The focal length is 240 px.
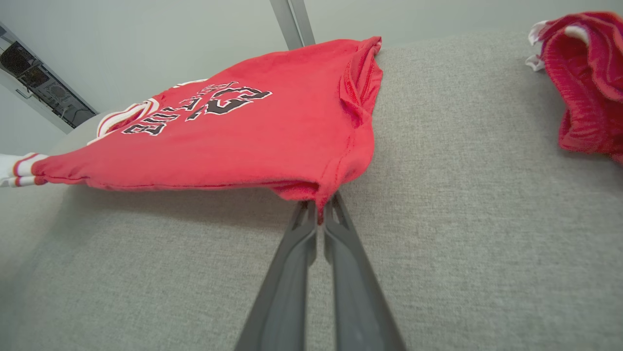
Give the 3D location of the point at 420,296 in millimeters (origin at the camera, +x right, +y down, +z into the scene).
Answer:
(58, 65, 127)

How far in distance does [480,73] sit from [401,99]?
0.077m

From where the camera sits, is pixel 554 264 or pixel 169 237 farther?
pixel 169 237

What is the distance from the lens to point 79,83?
3.003ft

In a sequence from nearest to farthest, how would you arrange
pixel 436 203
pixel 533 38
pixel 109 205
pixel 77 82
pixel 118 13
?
pixel 436 203
pixel 533 38
pixel 109 205
pixel 118 13
pixel 77 82

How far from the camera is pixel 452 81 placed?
22.4 centimetres

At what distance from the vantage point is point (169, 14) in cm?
63.1

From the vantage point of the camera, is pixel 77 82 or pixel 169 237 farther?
pixel 77 82

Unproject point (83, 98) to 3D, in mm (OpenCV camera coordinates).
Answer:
(-972, -326, 984)

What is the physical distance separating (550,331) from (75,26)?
3.883 ft

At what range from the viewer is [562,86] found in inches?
5.81

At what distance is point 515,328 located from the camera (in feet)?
0.354

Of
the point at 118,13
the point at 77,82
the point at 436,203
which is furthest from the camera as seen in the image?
the point at 77,82

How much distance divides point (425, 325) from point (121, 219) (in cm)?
27.4

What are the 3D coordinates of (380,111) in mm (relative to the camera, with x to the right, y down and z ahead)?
(64, -58, 223)

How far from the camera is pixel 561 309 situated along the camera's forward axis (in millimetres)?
106

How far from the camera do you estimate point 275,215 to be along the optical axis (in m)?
0.183

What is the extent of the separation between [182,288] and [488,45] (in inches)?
14.60

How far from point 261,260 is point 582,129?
0.211 metres

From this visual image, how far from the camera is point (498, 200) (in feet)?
0.472

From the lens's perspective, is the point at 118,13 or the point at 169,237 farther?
the point at 118,13

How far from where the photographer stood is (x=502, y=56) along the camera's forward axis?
232 mm

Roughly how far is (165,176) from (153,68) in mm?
832
